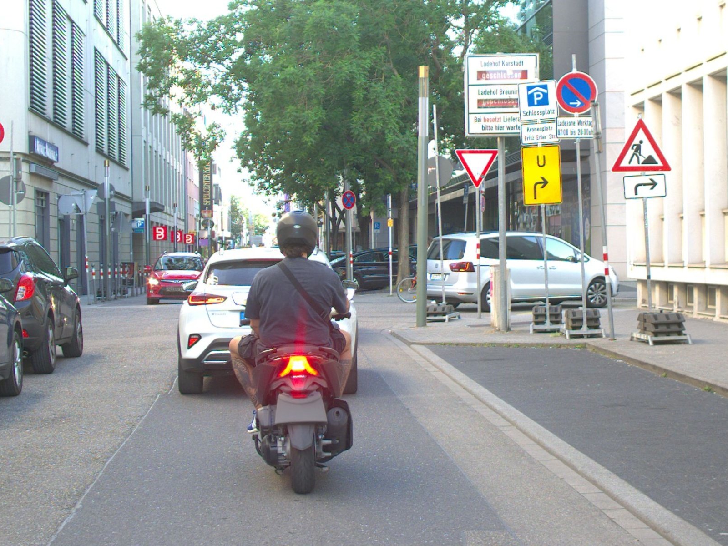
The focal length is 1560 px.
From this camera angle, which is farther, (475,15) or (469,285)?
(475,15)

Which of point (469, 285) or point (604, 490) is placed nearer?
point (604, 490)

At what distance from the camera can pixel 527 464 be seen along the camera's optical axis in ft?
36.5

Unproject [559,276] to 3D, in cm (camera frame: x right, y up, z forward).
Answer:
(425, -8, 3381)

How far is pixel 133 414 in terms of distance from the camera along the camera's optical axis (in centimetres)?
1402

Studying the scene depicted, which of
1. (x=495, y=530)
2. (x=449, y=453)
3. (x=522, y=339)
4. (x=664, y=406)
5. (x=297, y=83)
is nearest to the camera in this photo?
(x=495, y=530)

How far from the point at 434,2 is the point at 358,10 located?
2.57 meters

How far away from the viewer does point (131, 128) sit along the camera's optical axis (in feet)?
239

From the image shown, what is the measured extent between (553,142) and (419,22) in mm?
26908

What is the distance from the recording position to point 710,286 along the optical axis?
84.0ft

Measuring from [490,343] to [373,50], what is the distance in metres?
22.3

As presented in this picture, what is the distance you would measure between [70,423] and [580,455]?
462 centimetres

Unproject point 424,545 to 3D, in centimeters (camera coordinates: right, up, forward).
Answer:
(31, -140, 808)

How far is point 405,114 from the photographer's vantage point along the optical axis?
139 ft

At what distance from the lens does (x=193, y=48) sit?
4588 cm

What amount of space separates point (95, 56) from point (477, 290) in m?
29.3

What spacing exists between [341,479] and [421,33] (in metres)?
41.4

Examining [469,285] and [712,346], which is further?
[469,285]

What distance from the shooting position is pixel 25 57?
142 feet

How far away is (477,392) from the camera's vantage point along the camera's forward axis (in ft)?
54.4

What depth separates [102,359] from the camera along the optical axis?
2084 cm

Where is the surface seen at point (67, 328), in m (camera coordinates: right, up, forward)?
(-3.63, -0.67, 19.04)

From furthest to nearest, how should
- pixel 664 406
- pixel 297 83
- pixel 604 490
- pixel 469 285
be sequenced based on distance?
pixel 297 83
pixel 469 285
pixel 664 406
pixel 604 490
